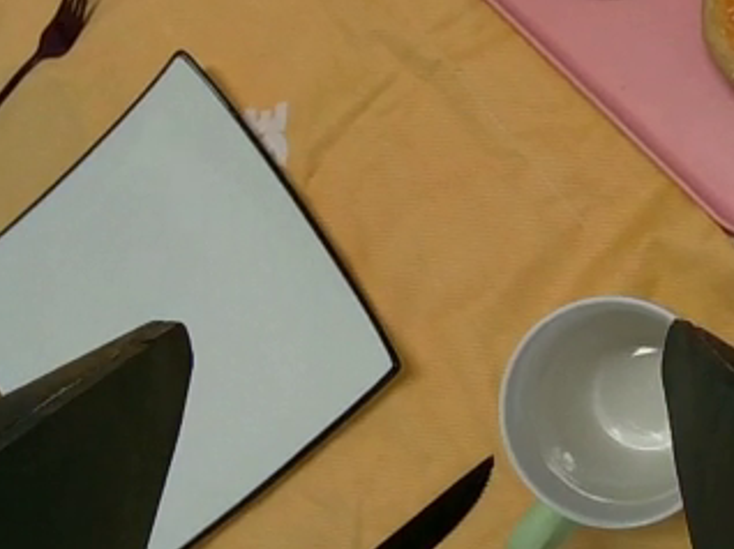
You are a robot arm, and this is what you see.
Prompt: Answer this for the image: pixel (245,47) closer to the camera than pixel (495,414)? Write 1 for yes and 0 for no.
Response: 0

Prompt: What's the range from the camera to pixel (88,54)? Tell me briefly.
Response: The scene depth at pixel (88,54) is 21.8 inches.

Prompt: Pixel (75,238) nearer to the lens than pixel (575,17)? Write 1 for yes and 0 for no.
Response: 0

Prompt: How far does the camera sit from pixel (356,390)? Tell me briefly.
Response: Pixel (356,390) lies at roughly 17.6 inches from the camera.

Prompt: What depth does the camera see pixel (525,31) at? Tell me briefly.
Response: The photo places pixel (525,31) at a depth of 16.9 inches.

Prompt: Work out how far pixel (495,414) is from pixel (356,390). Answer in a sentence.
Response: Taking depth into account, pixel (495,414) and pixel (356,390) are 2.7 inches apart.

